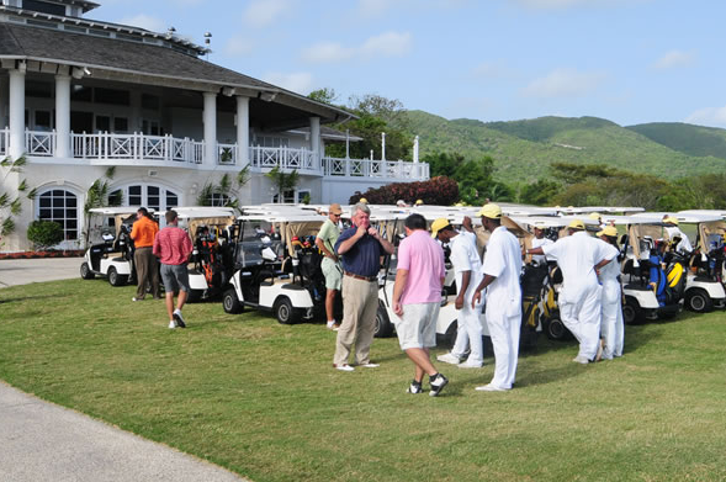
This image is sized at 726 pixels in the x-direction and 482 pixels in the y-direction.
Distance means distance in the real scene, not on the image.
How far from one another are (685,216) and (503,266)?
907cm

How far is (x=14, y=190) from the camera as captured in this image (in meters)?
24.6

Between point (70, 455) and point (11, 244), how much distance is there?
68.0 feet

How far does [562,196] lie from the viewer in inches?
2250

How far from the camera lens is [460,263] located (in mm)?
7902

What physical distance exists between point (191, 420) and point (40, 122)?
2605cm

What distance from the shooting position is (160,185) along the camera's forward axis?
27436 millimetres

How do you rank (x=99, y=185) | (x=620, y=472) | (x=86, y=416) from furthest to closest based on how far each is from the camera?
(x=99, y=185), (x=86, y=416), (x=620, y=472)

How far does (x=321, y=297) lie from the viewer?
38.2 feet

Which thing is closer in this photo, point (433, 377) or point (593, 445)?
point (593, 445)

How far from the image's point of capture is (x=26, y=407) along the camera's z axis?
23.1 ft

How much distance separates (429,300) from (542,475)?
2592 mm

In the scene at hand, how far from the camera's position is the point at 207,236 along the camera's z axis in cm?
1460

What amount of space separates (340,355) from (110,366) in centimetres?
255

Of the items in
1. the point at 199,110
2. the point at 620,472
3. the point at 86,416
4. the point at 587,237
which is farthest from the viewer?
the point at 199,110

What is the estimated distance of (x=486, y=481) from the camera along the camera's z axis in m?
4.98

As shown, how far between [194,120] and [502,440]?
1188 inches

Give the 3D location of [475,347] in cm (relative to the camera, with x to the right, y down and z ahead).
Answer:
(125, 118, 871)

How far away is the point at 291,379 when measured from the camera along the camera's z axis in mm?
8173

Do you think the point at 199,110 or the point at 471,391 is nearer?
the point at 471,391

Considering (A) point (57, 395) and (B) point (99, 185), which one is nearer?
(A) point (57, 395)

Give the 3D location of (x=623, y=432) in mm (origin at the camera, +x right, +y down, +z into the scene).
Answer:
(1971, 1447, 5902)

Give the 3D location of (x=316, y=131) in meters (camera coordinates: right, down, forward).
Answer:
(-2.04, -4.79, 34.17)
